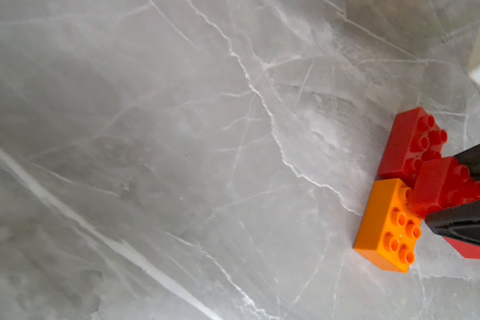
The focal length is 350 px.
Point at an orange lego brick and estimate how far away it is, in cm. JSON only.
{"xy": [387, 238], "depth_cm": 21.0}
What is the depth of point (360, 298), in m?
0.227
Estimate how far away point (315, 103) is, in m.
0.213
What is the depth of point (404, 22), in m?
0.261
